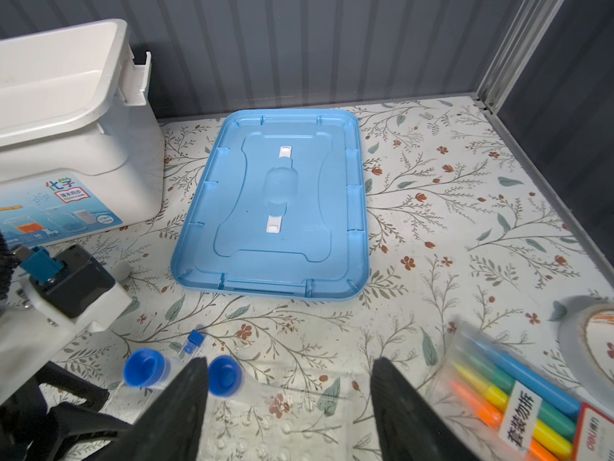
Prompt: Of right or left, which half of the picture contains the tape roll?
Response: Right

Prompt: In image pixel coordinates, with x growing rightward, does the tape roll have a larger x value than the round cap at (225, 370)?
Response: Yes

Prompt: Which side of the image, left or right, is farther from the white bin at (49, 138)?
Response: Right

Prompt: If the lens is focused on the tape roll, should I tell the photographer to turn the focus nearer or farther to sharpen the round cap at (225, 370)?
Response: Nearer

